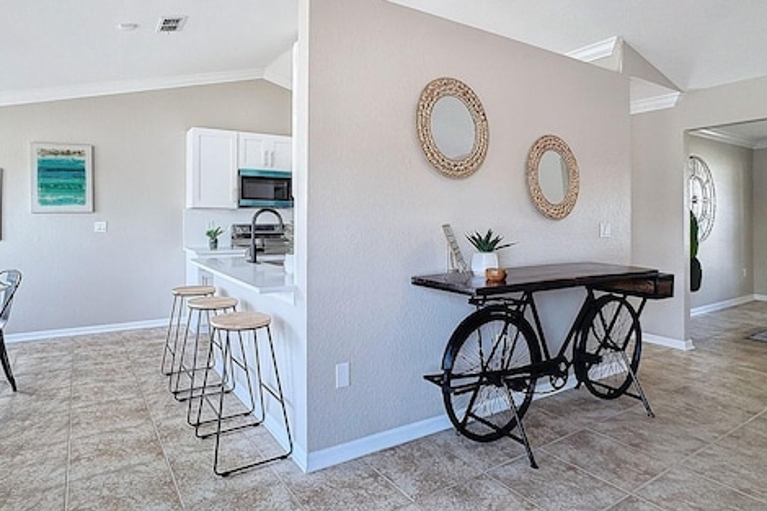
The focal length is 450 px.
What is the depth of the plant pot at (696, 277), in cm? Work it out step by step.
Opposite edges: (696, 257), (696, 292)
Actual size ~ 38.8 cm
Apparent size = 292 - 257 = 35 px
Distance = focal length * actual size / apparent size = 450 * 38.8 / 35 = 498.9 cm
